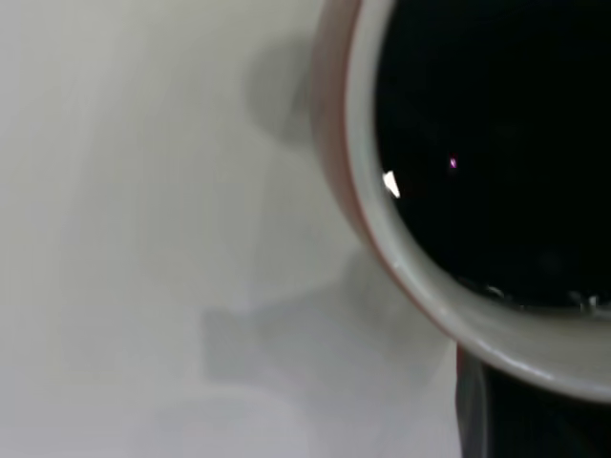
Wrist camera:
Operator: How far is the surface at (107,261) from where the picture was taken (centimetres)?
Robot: 20.0 cm
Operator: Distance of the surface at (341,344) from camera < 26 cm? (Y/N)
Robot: Y
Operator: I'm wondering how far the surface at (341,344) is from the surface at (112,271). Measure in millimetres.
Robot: 82 mm
